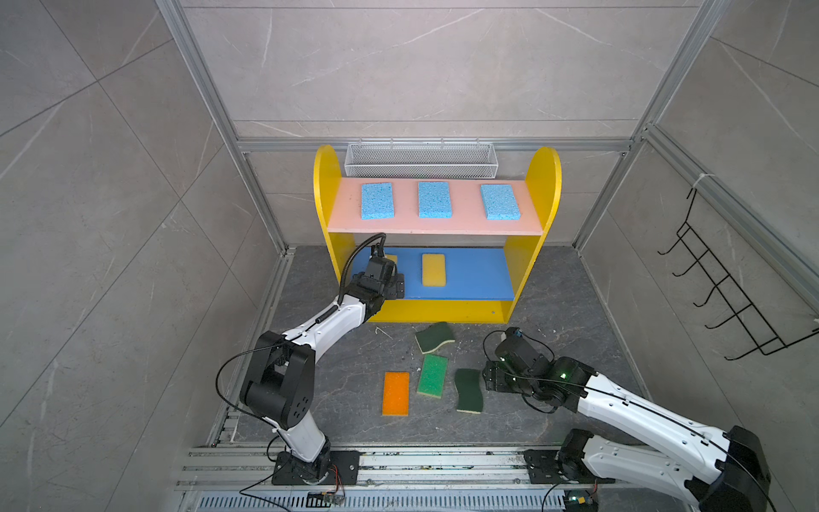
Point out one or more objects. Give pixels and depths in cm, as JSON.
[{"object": "yellow rectangular sponge", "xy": [434, 267], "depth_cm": 94.9}, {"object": "yellow shelf unit", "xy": [464, 253], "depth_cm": 99.0}, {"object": "bright green sponge", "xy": [431, 381], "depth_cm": 87.1}, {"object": "blue lower shelf board", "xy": [471, 273], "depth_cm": 94.7}, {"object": "orange sponge", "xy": [396, 387], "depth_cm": 86.2}, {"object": "aluminium base rail", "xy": [461, 481], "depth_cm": 74.2}]
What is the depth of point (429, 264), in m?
0.960
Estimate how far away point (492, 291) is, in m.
0.924
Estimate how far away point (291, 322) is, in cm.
101.8
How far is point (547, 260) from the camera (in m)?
1.190
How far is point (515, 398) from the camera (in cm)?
86.0
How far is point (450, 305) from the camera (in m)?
1.035
